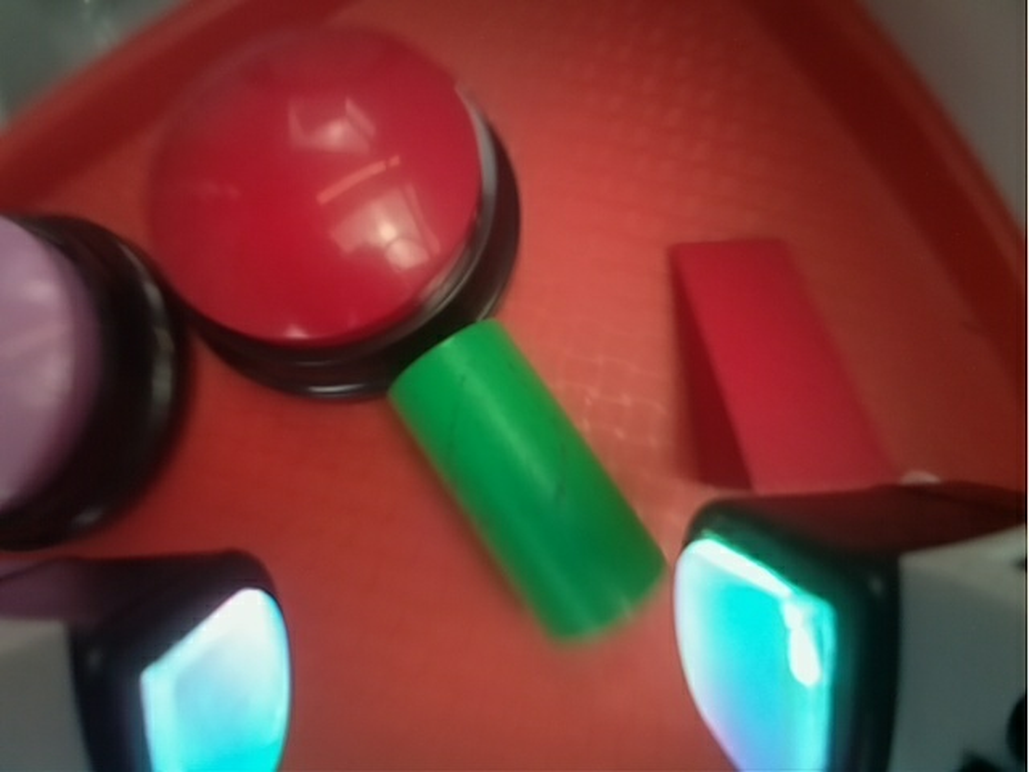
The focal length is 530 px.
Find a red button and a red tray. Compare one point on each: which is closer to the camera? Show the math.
Red button: at (315, 180), depth ≈ 10.1 cm
Red tray: at (660, 124), depth ≈ 13.6 cm
Depths: 10.1 < 13.6
Closer: red button
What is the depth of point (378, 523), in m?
0.122
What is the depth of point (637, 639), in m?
0.119
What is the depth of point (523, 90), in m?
0.137
